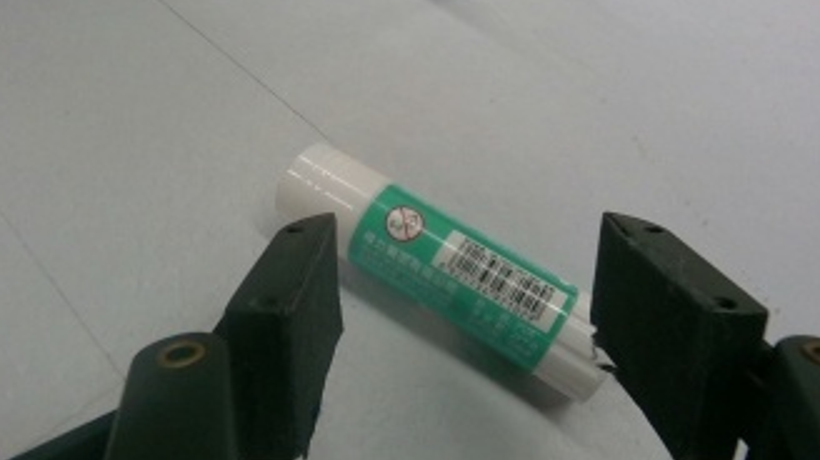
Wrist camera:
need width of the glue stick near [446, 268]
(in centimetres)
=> Close to 2.3 centimetres.
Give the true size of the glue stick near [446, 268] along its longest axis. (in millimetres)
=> 95 millimetres, roughly.
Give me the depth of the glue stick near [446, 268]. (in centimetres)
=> I'd say 13.6 centimetres.
